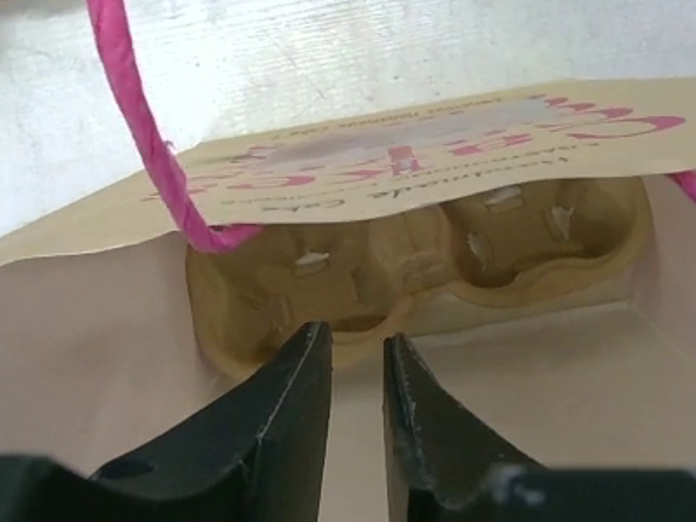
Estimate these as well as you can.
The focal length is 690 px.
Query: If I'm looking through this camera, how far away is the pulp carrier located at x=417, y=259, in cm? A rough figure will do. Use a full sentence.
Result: Relative to the camera, the pulp carrier located at x=417, y=259 sits at a depth of 31 centimeters.
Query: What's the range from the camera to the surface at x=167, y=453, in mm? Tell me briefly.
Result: The depth of the surface at x=167, y=453 is 80 millimeters.
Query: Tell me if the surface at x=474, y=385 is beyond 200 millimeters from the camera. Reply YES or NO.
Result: YES.
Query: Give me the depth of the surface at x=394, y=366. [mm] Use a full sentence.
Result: The distance from the camera to the surface at x=394, y=366 is 118 millimeters.
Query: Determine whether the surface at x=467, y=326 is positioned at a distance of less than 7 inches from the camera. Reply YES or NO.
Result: NO.
